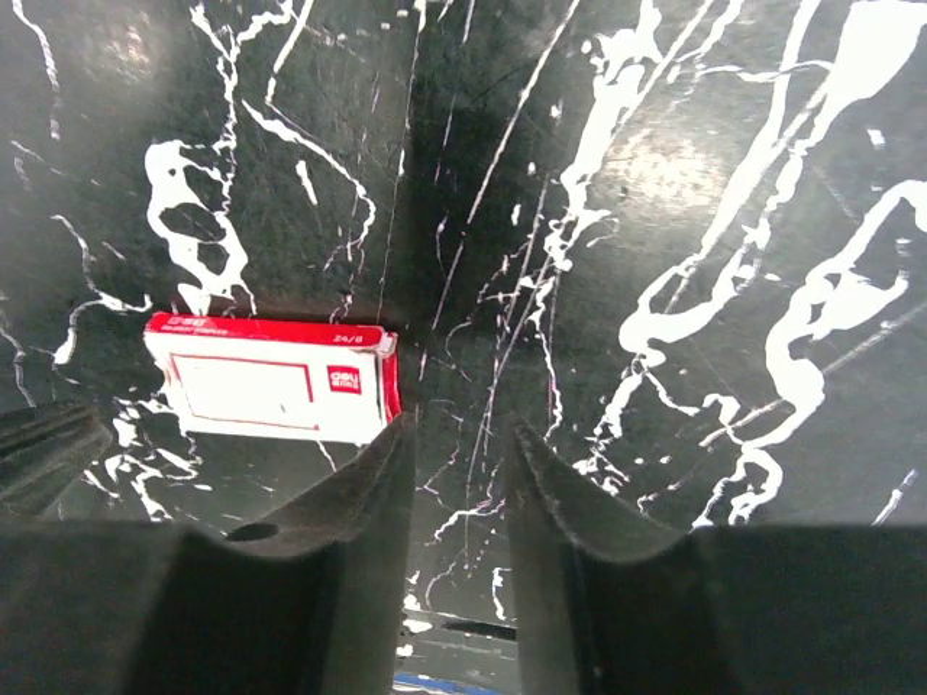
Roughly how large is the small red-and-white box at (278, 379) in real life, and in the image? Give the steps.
Real size ≈ 7.0 cm
Endpoints: (164, 372), (397, 387)
Apparent size = sqrt((397 - 164)^2 + (387 - 372)^2) = 233 px
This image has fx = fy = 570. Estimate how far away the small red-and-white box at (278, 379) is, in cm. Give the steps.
Depth = focal length * real size / apparent size = 570 * 7.0 / 233 = 17.1 cm
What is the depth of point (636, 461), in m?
0.190
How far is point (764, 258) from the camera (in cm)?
14.1
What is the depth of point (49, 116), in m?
0.135
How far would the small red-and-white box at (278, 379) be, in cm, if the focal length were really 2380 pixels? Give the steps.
Depth = focal length * real size / apparent size = 2380 * 7.0 / 233 = 71.5 cm
